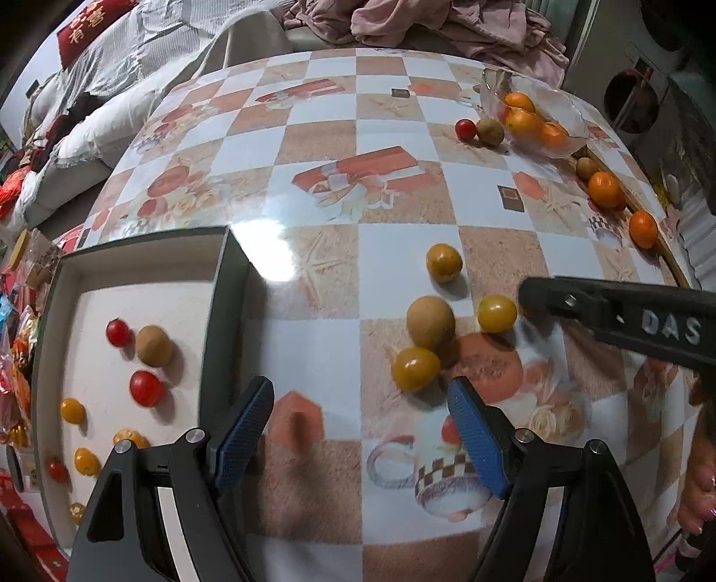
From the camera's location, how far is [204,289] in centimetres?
15.5

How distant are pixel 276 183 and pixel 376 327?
0.131 meters

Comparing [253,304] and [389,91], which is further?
[389,91]

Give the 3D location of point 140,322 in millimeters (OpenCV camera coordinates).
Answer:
(-152, 11, 147)

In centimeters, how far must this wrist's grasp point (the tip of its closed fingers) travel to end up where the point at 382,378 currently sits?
1.4

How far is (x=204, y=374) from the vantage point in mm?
105

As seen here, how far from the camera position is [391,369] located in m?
0.130

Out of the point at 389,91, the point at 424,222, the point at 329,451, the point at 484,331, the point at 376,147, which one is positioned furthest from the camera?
the point at 389,91

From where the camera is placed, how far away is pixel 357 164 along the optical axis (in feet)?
0.627

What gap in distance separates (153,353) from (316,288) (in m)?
0.103

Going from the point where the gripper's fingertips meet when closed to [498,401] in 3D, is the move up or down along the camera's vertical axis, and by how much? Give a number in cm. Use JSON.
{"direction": "down", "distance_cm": 1.8}

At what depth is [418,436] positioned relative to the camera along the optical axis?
5.02 inches

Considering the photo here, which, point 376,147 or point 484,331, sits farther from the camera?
point 376,147

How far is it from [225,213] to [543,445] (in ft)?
0.732

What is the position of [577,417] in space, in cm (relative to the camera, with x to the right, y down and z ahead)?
(13.7, 7.0, 12.4)

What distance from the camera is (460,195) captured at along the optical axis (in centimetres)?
18.0

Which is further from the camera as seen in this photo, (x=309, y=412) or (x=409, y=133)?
(x=409, y=133)

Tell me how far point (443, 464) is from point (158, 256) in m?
0.218

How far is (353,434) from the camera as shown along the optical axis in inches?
5.07

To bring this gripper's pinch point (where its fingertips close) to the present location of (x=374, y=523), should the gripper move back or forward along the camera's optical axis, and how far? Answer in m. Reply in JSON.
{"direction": "back", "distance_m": 0.020}

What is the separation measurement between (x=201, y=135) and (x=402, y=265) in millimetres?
263

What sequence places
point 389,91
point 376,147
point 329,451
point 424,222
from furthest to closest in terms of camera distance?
point 389,91 > point 376,147 > point 424,222 > point 329,451

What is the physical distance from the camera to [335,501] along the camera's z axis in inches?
4.56

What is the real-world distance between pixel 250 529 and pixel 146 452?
9.0 centimetres

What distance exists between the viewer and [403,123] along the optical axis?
21.2 centimetres

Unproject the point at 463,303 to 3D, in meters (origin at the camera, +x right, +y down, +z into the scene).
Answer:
(0.059, -0.001, 0.152)

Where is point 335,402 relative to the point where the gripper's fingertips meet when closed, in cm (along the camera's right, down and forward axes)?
(-1.3, 1.4, 0.4)
